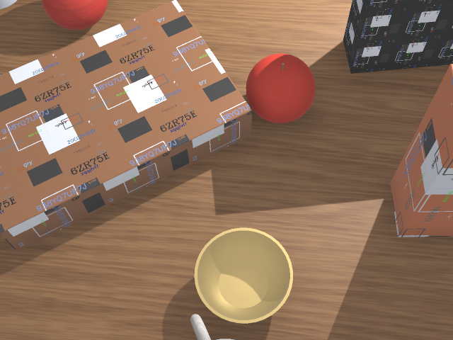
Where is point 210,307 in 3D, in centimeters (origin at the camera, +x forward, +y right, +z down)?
(60.6, -1.6, 13.6)

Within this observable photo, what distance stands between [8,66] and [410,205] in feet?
1.735

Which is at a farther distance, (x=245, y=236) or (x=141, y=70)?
(x=141, y=70)

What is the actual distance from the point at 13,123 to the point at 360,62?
0.419 metres

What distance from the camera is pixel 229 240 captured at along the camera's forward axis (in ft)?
2.141

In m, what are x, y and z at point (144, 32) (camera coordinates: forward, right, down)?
(0.742, -0.100, -0.166)

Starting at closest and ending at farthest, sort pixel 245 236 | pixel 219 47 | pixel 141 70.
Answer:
1. pixel 245 236
2. pixel 141 70
3. pixel 219 47

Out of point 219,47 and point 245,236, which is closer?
point 245,236

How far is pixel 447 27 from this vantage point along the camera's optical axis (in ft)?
2.345

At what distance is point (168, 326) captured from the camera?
2.088 feet

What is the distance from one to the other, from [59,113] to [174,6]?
200 mm

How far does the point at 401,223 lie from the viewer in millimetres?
660

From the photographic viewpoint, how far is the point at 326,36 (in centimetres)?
80.6

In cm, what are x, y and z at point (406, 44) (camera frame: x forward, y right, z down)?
(73.5, 21.6, -15.1)

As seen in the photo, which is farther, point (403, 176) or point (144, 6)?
point (144, 6)

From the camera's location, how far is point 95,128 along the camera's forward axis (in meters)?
0.682

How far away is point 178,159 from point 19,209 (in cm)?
18.0

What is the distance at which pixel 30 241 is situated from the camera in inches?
26.50

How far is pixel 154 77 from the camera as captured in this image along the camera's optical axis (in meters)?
0.712

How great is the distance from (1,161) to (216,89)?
251 mm

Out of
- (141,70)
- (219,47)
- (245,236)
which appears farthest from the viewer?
(219,47)

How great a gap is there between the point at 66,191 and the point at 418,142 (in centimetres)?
36.4

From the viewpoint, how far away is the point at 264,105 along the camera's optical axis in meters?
0.697
